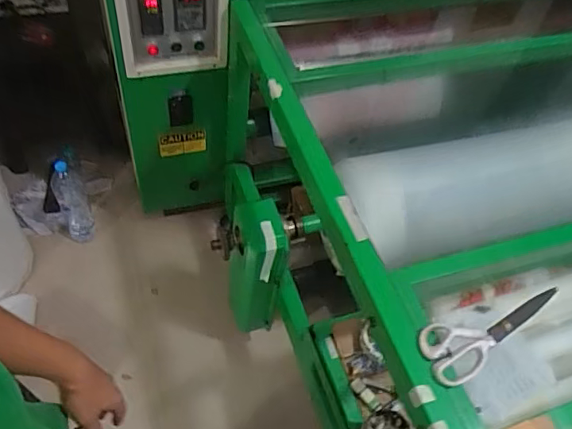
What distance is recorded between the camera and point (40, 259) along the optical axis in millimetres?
1611

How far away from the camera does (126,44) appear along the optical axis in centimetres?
111.3

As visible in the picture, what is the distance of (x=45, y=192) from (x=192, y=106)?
68.0 centimetres

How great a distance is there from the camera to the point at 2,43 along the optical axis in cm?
150.2

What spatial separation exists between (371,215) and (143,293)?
0.776 metres

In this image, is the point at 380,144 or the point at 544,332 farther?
the point at 380,144

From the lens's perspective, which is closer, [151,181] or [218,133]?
[218,133]

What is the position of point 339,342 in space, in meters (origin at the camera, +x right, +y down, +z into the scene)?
(0.110, 0.264, 1.078)

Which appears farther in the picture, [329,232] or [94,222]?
[94,222]

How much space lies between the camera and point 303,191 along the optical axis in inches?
63.14

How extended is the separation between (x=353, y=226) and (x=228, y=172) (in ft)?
2.448

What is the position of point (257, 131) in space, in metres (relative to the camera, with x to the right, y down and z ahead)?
(-0.087, -0.250, 1.576)

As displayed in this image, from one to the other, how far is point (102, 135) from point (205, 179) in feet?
1.275

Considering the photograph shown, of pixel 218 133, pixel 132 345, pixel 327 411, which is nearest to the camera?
pixel 327 411

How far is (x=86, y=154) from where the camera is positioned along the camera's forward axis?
67.03 inches

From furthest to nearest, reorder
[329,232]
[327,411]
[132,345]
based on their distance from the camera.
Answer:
[132,345], [327,411], [329,232]

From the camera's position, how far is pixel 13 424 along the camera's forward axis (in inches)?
11.11

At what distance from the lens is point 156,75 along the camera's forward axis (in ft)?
4.039

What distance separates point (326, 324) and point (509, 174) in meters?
0.564

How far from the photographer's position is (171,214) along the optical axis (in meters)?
1.729

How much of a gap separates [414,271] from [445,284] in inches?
16.50

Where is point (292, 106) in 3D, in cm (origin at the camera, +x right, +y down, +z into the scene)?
(1.3, -20.1, 97.3)

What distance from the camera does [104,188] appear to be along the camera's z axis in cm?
176.0
